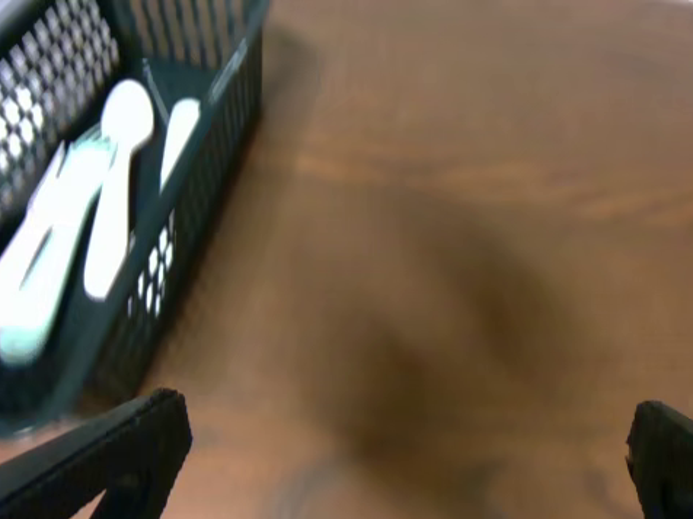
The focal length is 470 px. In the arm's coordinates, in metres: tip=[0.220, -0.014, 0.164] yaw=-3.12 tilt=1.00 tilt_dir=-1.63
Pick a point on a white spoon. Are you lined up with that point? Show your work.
White spoon: pixel (128, 108)
Going straight down, the gripper lands at: (363, 509)
Offset right in the picture ≈ -0.180 m
Offset up in the picture ≈ 0.245 m
Picture right, in the arm's axes = (cos(yaw), sin(yaw)) = (cos(-3.12), sin(-3.12)) = (-1.000, -0.022)
Picture up, in the arm's axes = (-sin(yaw), cos(yaw)) = (0.022, -1.000)
Move = offset right * picture right + offset up * picture up = -0.180 * (-1.000, -0.022) + 0.245 * (0.022, -1.000) = (0.185, -0.241) m
New position = tip + move = (0.220, -0.014) + (0.185, -0.241) = (0.405, -0.255) m
Length of the move = sqrt(0.185^2 + (-0.241)^2) = 0.304 m
Lined up (within 0.02 m)? 0.304 >= 0.02, so no
